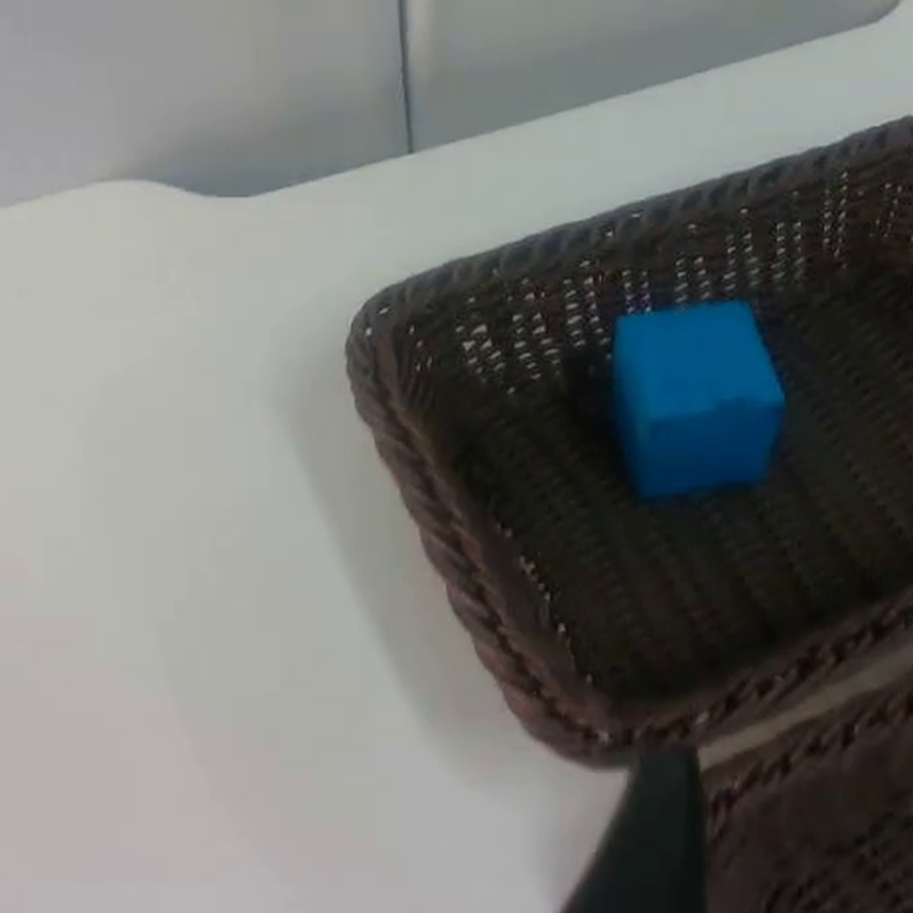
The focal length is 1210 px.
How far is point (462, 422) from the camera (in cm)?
46.2
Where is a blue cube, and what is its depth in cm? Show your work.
Pixel: (697, 395)
Opposite edges: (682, 308), (713, 489)
Size in the image = √((713 − 682)² + (489 − 308)²) = 184 px
Real size ≈ 6.9 cm
Distance = focal length × real size ÷ size in the image = 1210 × 6.9 ÷ 184 = 45.4 cm
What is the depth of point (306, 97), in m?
0.535
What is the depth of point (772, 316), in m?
0.508
